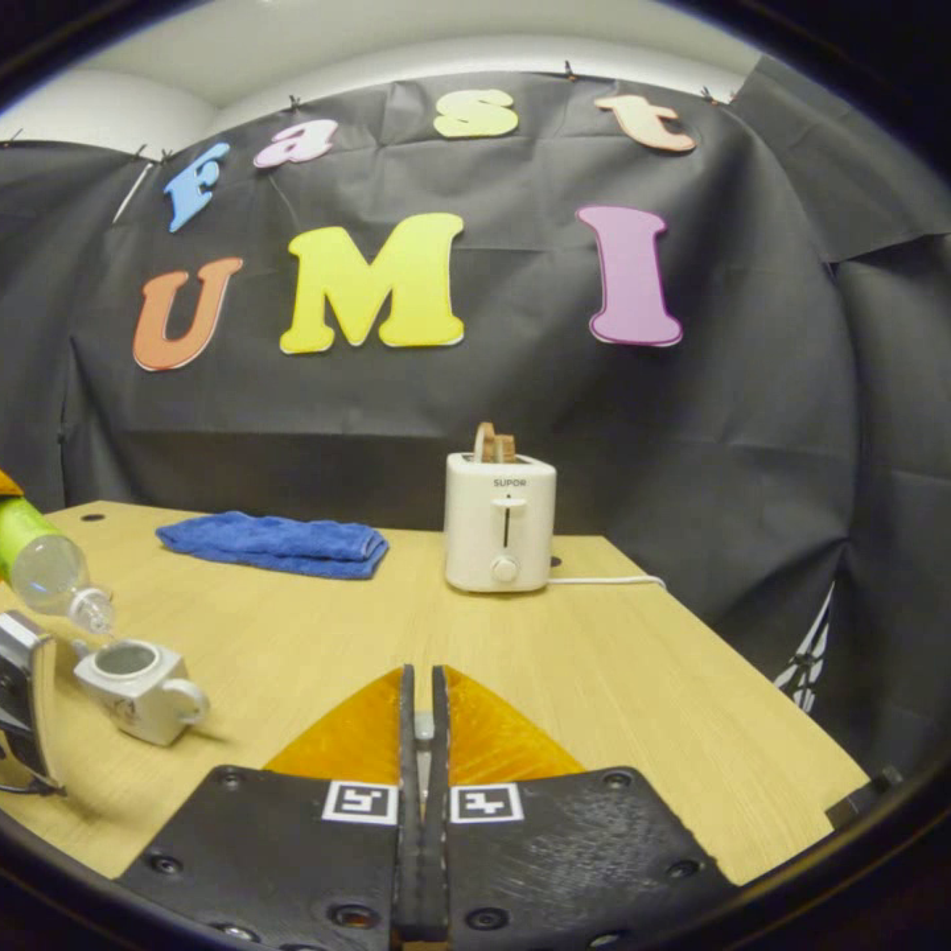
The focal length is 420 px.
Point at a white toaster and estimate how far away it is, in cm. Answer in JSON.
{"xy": [499, 493], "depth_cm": 44.7}
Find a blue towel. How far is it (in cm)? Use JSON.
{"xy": [329, 550], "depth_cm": 53.9}
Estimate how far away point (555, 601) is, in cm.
44.6
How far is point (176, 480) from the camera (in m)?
0.79
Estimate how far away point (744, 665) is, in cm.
25.7
